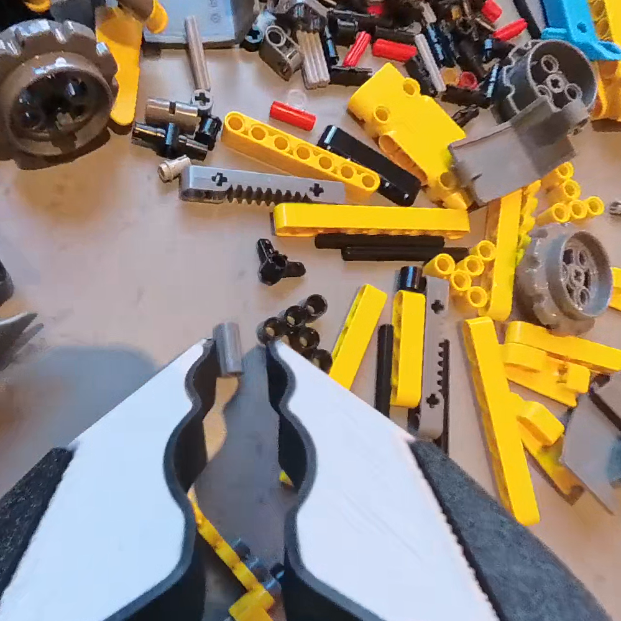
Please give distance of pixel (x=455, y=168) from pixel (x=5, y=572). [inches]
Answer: 6.8 inches
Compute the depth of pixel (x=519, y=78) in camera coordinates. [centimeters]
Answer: 21.3 centimeters
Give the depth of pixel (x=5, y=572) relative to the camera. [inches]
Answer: 2.4 inches
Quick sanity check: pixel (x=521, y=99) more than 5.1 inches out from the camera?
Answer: yes
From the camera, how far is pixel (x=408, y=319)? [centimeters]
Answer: 17.3 centimeters
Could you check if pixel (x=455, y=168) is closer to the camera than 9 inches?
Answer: yes
